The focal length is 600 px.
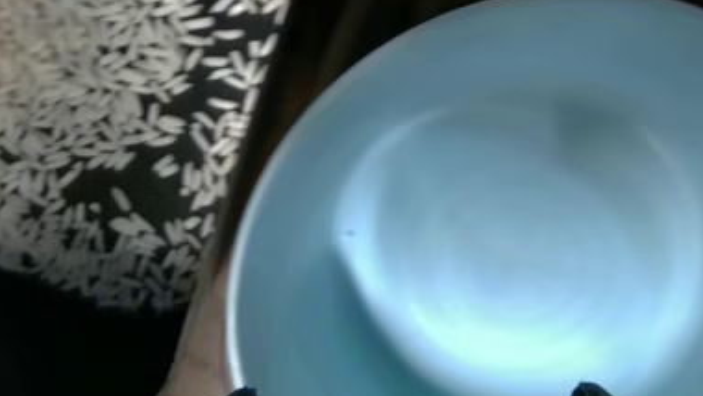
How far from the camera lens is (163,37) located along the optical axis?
148 mm

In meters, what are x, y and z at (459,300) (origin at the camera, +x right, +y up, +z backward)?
(0.028, -0.026, -0.152)

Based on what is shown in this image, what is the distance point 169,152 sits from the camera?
0.505 feet

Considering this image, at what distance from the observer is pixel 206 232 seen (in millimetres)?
157

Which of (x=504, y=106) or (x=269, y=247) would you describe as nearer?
(x=269, y=247)

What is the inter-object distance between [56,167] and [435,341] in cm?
10.6

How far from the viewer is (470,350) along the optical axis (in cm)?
15.4

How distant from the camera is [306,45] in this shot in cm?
14.5

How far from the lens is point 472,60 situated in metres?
0.123

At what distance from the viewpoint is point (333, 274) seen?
0.148 m

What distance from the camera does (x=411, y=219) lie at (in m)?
0.149

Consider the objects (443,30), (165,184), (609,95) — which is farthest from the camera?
(165,184)

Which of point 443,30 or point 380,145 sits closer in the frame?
point 443,30

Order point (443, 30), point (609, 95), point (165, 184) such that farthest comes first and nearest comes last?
point (165, 184)
point (609, 95)
point (443, 30)

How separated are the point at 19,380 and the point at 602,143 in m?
0.146

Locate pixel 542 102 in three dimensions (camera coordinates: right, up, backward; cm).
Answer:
(4.5, 2.2, -13.9)

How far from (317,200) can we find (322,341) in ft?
0.110

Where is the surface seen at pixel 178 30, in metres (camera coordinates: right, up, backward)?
(-0.040, 0.040, -0.148)

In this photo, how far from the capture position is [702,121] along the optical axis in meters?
0.121

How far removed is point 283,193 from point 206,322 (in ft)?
0.233

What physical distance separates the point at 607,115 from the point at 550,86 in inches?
0.61

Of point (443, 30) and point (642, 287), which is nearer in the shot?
point (443, 30)

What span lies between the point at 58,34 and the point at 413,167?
0.297ft
